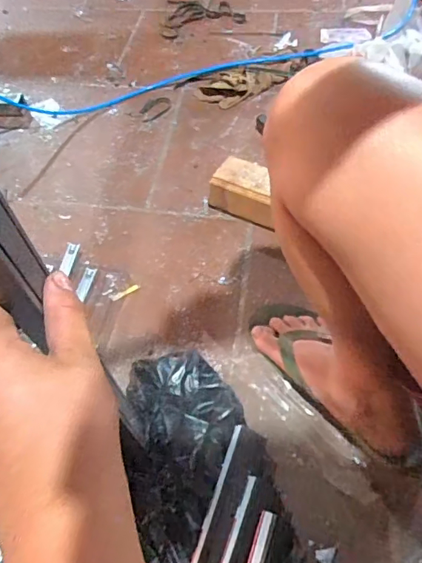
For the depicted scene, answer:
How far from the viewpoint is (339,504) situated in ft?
2.06

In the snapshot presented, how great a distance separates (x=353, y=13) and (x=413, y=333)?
1112 mm

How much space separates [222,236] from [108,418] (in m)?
0.65

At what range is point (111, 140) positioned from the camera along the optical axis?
0.98 metres

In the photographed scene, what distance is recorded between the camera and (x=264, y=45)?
1.17 meters

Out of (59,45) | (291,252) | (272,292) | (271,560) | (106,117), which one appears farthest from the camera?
(59,45)

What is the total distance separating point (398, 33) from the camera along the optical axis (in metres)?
1.15

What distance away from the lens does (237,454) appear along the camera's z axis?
64.9cm

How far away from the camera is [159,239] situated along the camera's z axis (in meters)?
0.86

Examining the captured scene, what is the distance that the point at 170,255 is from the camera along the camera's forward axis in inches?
32.78

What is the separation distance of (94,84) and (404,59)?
729 millimetres

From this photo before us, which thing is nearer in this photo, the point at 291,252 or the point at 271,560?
the point at 291,252

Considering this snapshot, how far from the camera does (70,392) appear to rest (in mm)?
219

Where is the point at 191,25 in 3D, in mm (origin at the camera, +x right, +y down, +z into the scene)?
(-54, -708, 1226)

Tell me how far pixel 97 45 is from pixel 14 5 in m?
0.36

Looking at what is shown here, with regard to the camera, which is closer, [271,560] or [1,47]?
[271,560]

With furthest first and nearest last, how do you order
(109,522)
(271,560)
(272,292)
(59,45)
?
(59,45), (272,292), (271,560), (109,522)

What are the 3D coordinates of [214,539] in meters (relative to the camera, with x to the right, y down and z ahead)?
(0.001, 0.299, 0.605)

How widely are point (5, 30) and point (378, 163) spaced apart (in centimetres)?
129.1

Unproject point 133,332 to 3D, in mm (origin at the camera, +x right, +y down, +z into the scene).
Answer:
(-124, 77, 751)

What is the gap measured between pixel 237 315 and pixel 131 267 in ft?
0.66

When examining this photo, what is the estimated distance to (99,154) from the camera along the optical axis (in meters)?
0.96
